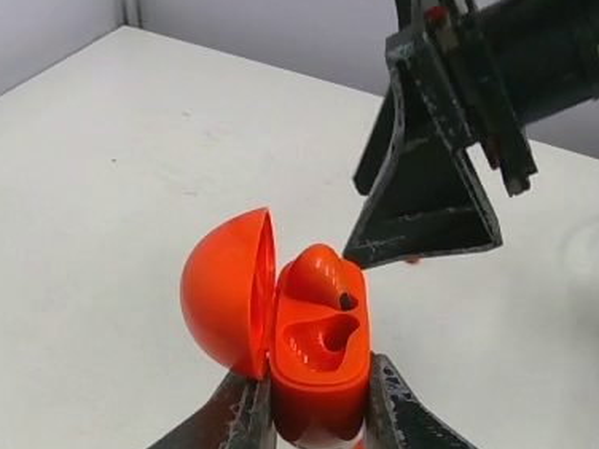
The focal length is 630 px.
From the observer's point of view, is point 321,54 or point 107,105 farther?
point 321,54

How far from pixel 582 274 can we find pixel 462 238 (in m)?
0.346

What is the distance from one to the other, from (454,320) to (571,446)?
0.444 feet

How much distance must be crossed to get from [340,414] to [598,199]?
635 mm

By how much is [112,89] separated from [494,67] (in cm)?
60.9

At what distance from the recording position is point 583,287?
1.834 ft

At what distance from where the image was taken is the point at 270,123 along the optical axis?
742 millimetres

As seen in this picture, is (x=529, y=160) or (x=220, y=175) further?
(x=220, y=175)

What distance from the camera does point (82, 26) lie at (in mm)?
876

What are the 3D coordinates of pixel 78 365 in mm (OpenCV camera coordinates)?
(-164, 105, 460)

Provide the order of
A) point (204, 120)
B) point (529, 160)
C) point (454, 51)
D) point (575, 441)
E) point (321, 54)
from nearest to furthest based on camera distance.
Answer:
point (454, 51) → point (529, 160) → point (575, 441) → point (204, 120) → point (321, 54)

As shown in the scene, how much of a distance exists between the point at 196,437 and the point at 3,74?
2.596 ft

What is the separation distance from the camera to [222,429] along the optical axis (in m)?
0.093

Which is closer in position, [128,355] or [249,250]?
[249,250]

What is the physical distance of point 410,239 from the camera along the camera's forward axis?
0.976 ft

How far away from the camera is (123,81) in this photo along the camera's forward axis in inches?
31.30

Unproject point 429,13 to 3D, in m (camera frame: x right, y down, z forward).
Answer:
(0.051, -0.083, 0.254)

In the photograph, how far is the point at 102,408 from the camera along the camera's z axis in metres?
0.433

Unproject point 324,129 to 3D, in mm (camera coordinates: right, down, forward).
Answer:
(29, -108, 738)

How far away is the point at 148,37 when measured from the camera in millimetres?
894

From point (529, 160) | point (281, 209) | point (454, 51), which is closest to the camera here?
point (454, 51)

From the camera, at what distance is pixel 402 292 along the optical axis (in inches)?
21.28

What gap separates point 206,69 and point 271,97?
0.107m
